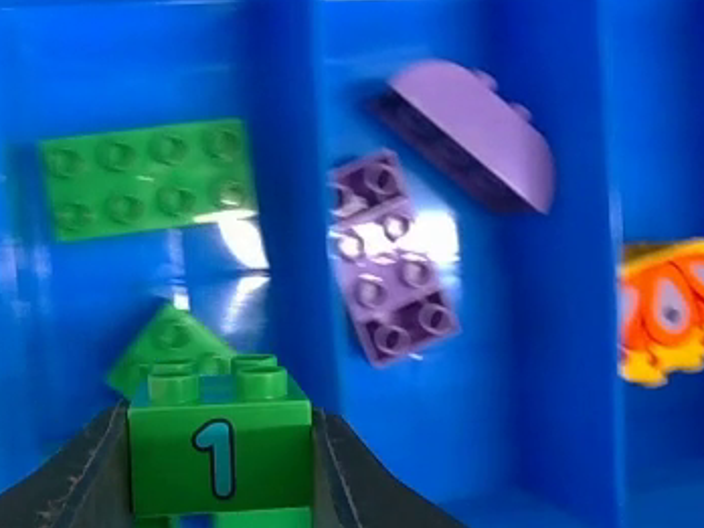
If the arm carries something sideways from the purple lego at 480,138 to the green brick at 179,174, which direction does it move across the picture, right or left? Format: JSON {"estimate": "left"}
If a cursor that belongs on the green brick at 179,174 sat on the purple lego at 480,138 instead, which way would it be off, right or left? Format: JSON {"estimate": "right"}
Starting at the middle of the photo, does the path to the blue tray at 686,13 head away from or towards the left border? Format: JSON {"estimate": "away from"}
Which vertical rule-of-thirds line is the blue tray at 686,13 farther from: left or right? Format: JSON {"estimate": "left"}
